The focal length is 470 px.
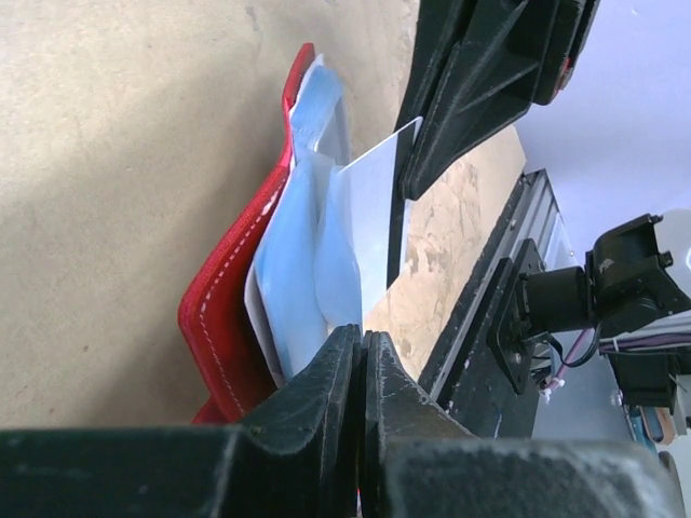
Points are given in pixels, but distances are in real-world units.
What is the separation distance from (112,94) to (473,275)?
31.4cm

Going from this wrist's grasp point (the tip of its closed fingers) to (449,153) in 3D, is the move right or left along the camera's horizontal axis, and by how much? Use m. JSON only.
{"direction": "right", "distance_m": 0.039}

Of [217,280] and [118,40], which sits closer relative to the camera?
[217,280]

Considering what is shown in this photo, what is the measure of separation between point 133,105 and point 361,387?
14.3 cm

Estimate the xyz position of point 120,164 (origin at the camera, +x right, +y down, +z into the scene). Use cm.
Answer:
(-8.1, -3.4, 17.6)

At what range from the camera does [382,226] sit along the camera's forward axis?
0.190 meters

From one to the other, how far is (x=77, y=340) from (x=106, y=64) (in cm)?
10.1

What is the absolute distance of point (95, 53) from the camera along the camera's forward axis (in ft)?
0.582

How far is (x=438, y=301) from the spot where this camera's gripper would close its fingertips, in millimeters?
211

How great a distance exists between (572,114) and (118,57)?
607 mm

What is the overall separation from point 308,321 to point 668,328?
719 millimetres

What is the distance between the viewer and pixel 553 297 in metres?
0.423

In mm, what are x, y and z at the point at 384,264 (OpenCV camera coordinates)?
(18, 3, 205)

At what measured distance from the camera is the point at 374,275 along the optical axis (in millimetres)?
199

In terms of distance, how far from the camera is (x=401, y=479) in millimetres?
31

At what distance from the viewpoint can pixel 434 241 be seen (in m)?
0.362

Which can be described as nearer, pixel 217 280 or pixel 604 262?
pixel 217 280

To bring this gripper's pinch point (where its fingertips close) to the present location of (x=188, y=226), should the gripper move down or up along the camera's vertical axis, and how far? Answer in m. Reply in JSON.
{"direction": "up", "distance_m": 0.039}

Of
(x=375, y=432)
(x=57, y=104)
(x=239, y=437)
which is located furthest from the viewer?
(x=57, y=104)

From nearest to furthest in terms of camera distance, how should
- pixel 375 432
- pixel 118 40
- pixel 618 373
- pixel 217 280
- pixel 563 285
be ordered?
1. pixel 375 432
2. pixel 217 280
3. pixel 118 40
4. pixel 563 285
5. pixel 618 373

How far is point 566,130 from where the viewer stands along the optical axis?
634 millimetres

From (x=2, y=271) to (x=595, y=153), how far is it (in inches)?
26.96

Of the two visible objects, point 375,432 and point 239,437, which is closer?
point 239,437

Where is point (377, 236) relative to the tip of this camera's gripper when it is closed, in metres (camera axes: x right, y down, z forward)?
(0.007, -0.035, 0.041)

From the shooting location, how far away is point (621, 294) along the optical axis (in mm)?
373

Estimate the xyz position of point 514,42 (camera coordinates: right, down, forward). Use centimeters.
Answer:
(7.2, -9.2, 19.1)

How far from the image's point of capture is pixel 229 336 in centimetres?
13.0
